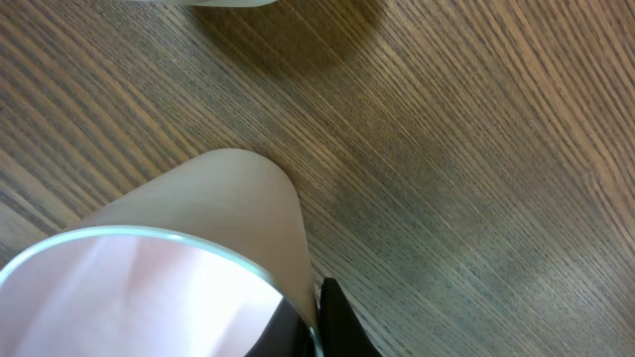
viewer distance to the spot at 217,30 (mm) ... 127
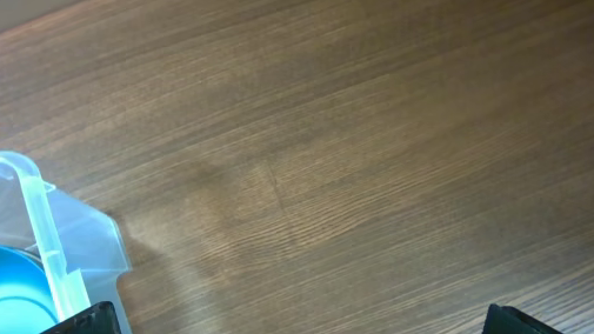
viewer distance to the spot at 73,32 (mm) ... 464
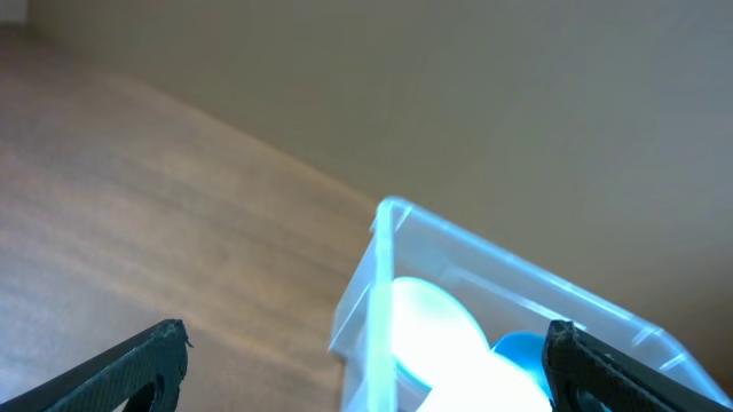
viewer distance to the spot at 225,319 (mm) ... 323
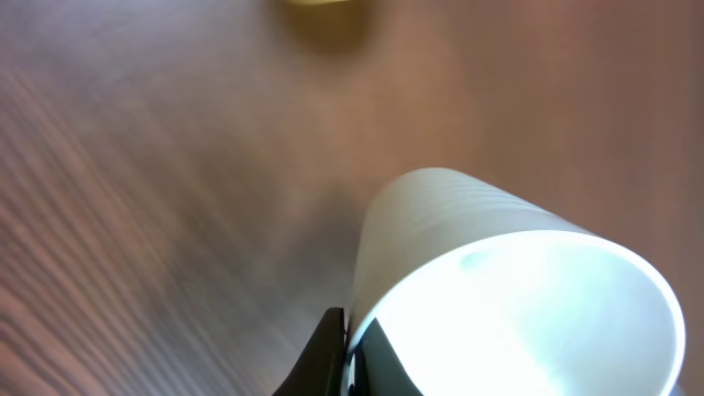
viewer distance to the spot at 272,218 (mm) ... 233
